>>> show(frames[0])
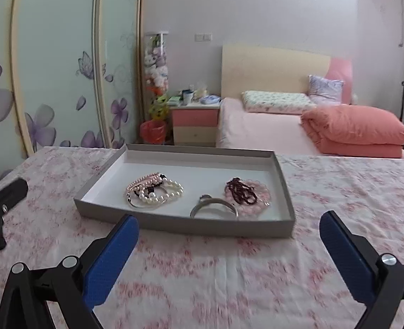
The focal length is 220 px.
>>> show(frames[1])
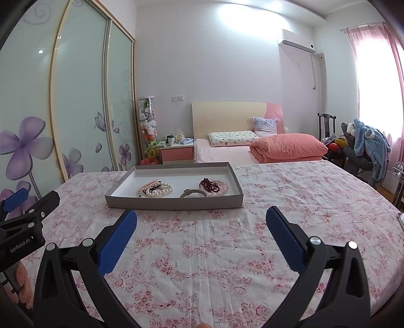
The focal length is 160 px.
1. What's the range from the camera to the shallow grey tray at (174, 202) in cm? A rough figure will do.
32
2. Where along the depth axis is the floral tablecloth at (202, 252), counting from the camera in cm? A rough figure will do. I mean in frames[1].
22
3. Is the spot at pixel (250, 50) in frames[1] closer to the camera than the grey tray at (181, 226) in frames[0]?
no
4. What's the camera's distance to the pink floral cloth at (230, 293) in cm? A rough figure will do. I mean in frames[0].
21
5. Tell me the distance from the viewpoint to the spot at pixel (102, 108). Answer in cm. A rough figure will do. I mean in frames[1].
131
